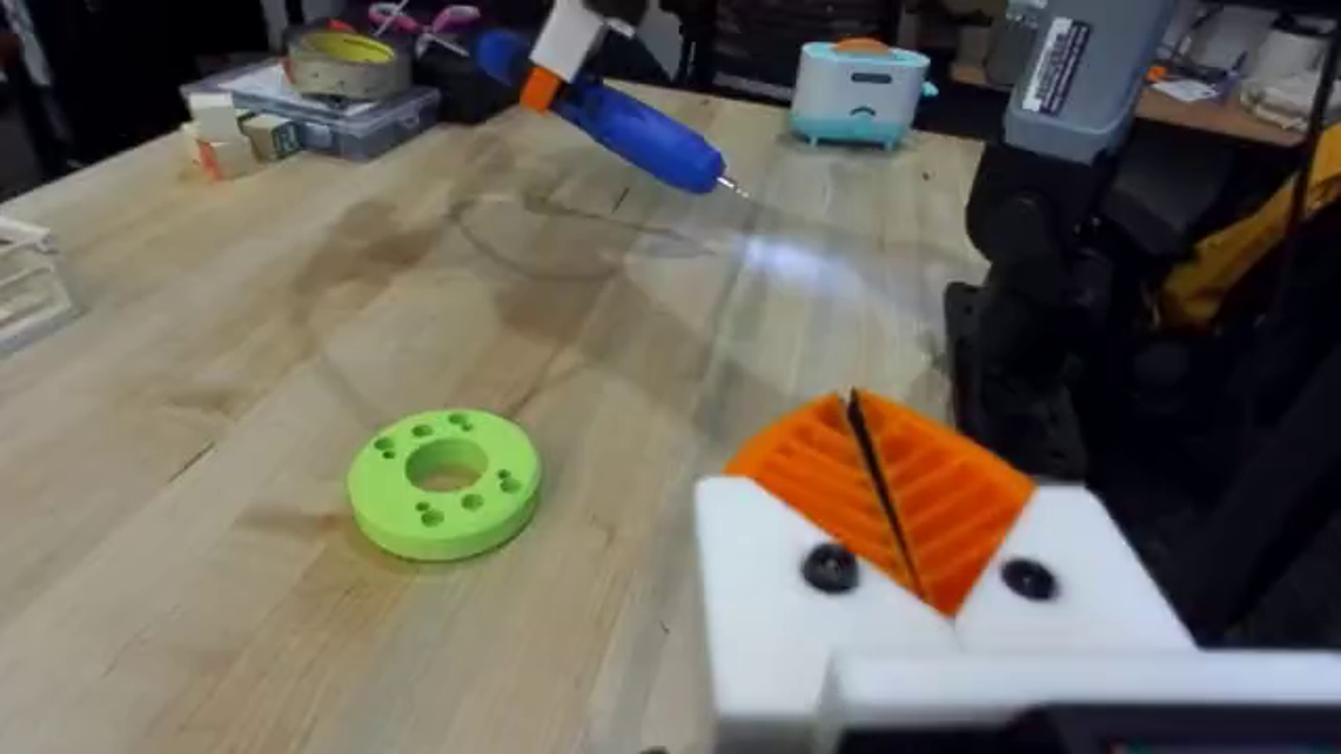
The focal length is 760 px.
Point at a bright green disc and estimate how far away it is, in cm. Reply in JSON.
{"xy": [445, 472], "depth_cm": 38.0}
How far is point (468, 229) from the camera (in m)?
0.601
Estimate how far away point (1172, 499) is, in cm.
154.2
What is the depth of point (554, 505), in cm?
37.5
